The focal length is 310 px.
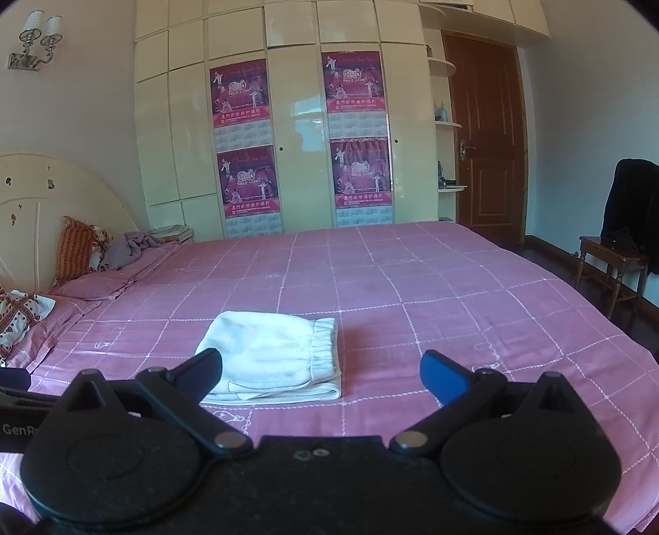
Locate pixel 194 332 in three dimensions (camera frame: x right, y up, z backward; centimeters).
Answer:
(-32.1, -12.4, -71.3)

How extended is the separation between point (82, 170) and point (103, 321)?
3.360ft

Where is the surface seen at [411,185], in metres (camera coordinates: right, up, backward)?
(0.605, 0.667, -2.000)

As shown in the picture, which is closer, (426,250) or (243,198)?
(426,250)

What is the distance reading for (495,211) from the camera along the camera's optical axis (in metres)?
2.54

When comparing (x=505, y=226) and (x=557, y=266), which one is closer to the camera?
(x=557, y=266)

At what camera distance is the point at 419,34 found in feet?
5.09

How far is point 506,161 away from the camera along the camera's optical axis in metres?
2.36

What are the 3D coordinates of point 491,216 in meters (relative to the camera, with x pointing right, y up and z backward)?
(1.582, 0.621, -2.563)

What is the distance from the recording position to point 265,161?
1.90 metres

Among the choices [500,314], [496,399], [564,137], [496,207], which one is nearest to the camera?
[496,399]

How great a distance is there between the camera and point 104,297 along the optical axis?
0.92m

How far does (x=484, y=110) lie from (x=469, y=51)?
0.60 metres

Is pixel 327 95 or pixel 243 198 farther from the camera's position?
pixel 243 198

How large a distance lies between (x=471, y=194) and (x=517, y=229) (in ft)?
2.19

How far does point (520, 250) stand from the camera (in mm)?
2519

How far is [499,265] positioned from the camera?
0.88 m

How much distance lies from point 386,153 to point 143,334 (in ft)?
5.91

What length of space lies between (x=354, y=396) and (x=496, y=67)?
10.098ft

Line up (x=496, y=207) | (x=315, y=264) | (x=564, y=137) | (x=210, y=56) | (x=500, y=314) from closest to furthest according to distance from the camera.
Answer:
(x=500, y=314) → (x=315, y=264) → (x=210, y=56) → (x=564, y=137) → (x=496, y=207)

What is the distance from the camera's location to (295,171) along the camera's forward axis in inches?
76.11

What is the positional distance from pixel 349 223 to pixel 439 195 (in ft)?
2.87

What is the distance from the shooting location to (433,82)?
2.05 meters
